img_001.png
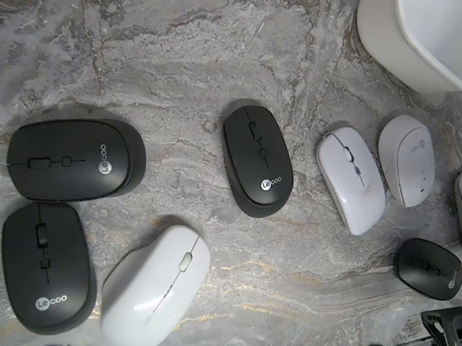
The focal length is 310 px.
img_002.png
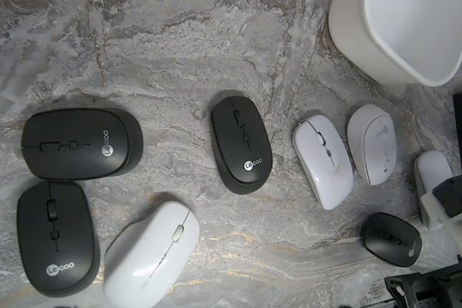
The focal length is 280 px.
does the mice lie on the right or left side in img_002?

left

